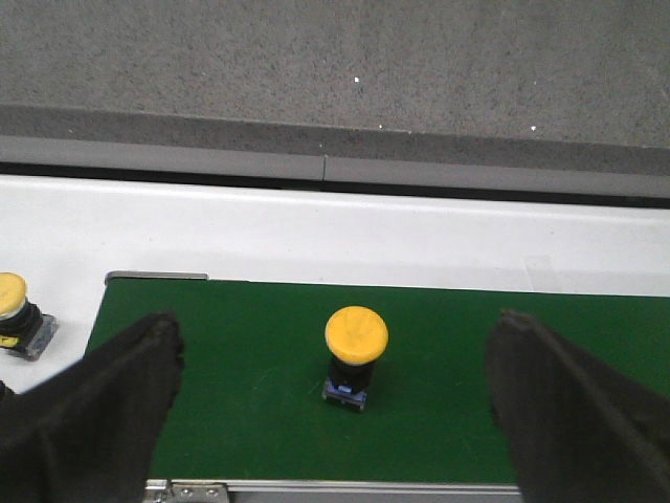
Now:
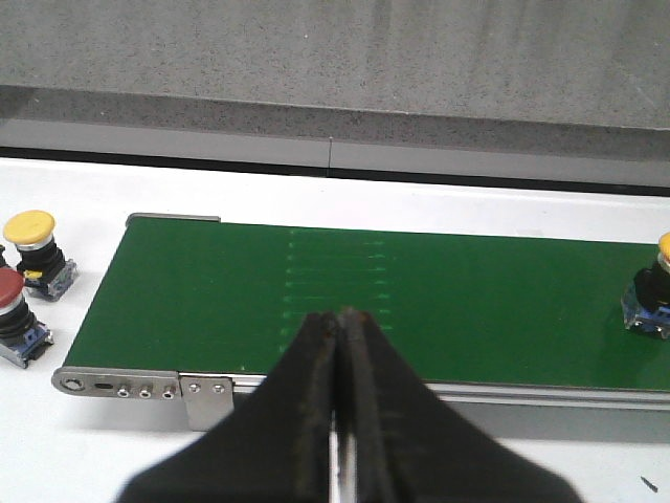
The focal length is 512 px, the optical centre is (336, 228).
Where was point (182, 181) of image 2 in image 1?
[165, 201]
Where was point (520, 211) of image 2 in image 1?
[527, 230]
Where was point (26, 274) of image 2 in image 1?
[1, 340]
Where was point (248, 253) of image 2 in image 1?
[238, 320]
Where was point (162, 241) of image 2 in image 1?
[144, 308]
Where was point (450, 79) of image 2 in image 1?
[457, 82]
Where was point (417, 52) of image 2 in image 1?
[421, 44]
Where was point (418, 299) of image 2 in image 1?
[420, 376]
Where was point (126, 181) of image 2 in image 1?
[103, 202]
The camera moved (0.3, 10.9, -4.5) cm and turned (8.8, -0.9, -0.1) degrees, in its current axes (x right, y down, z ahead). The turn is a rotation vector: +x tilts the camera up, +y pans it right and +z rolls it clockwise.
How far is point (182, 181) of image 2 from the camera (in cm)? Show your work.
In image 1: (165, 201)
Lens distortion: small
With the camera's turn undone = (165, 201) rotated by (-8.8, 0.9, 0.1) degrees = (173, 279)
Shift in y = 279 - 181 = 98 px
Pixels from centre = 279 - 228 = 51 px
Depth = (focal length * move down - pixels from centre * move ahead) / shift = (512 * 10.9 - 51 * (-4.5)) / 98 = (5580.8 - (-229.5)) / 98 = 5810.3 / 98 = 59.3 cm
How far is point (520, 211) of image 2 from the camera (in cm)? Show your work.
In image 1: (527, 230)
Lens distortion: small
With the camera's turn undone = (527, 230) rotated by (-8.8, 0.9, 0.1) degrees = (539, 310)
Shift in y = 310 - 211 = 99 px
Pixels from centre = 310 - 228 = 82 px
Depth = (focal length * move down - pixels from centre * move ahead) / shift = (512 * 10.9 - 82 * (-4.5)) / 99 = (5580.8 - (-369)) / 99 = 5949.8 / 99 = 60.1 cm
